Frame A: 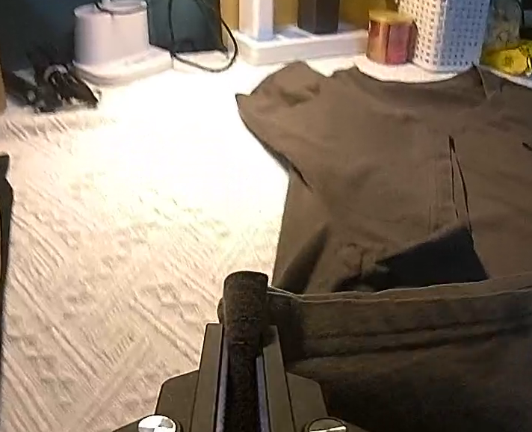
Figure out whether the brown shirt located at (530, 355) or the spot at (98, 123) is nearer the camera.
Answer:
the brown shirt located at (530, 355)
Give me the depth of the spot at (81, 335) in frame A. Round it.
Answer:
about 21 cm
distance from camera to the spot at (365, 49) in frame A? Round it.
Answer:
about 57 cm
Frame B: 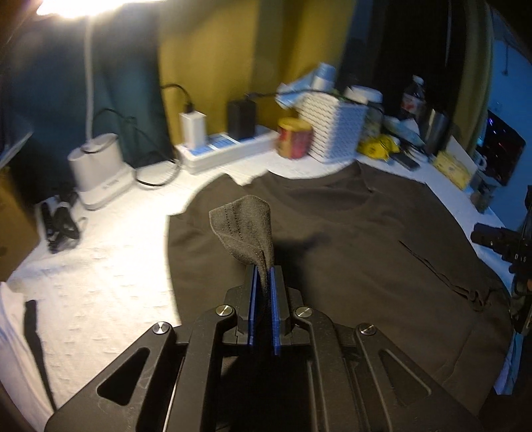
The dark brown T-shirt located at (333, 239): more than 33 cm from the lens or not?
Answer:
no
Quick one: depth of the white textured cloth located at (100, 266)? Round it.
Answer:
about 16 cm
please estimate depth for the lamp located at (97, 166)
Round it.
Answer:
about 22 cm
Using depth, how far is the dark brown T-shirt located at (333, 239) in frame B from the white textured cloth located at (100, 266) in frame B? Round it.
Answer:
about 26 cm
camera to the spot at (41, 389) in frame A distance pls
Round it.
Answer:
about 18 cm
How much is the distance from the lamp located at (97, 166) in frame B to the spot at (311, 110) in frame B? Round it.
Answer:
about 37 cm
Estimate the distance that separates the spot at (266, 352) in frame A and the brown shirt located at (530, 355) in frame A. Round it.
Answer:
about 11 cm
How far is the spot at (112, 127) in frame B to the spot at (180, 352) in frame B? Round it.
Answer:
about 34 cm
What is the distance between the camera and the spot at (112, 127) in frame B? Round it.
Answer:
about 23 cm
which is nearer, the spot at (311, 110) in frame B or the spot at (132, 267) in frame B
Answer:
the spot at (132, 267) in frame B
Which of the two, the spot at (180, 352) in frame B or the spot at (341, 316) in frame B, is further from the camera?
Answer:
the spot at (341, 316) in frame B
